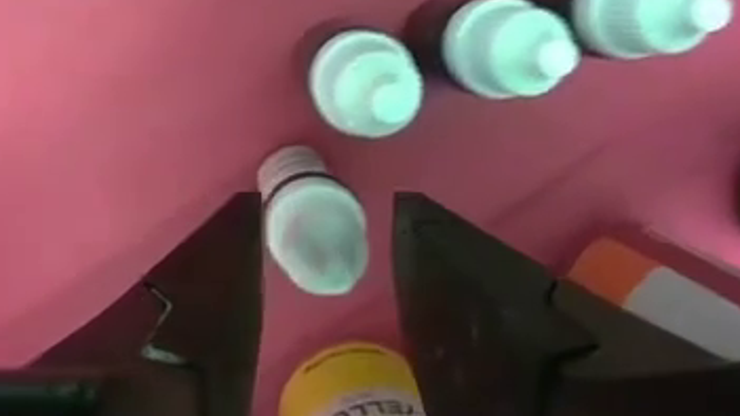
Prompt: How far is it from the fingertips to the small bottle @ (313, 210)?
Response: 0.5 cm.

